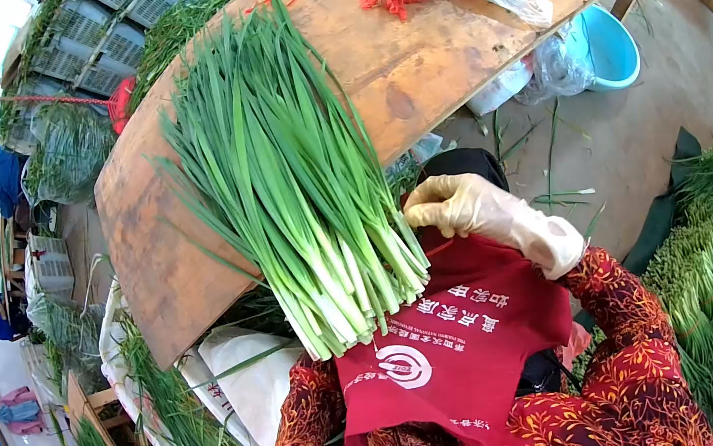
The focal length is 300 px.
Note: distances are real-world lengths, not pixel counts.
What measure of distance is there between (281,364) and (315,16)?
51.6 centimetres

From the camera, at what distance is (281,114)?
0.947ft

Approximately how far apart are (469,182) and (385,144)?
10.1 centimetres

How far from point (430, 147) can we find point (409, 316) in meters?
0.482

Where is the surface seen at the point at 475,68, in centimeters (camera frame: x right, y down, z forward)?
(13.2, -17.5, 29.1)

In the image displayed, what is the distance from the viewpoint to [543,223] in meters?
0.235

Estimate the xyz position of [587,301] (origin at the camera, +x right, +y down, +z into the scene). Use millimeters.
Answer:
(238, 87, 241)

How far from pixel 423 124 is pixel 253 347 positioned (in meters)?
0.416

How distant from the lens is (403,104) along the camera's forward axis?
311mm

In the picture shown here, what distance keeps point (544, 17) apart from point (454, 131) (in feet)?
1.686

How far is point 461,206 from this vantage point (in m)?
0.265

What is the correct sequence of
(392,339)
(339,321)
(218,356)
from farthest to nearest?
1. (218,356)
2. (392,339)
3. (339,321)

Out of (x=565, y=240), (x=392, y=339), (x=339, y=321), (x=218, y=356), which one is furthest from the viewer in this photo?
(x=218, y=356)

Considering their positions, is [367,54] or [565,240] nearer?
[565,240]

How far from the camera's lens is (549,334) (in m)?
0.319

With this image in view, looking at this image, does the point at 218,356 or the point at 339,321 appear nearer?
the point at 339,321

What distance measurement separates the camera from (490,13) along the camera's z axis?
0.286m

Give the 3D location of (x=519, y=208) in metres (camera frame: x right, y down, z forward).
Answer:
(0.147, -0.012, 0.245)

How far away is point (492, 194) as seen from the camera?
25.5 cm

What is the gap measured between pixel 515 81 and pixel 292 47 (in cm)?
57.7

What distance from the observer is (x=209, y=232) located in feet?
1.268

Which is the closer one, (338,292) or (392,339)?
(338,292)

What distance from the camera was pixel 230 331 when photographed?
0.479m
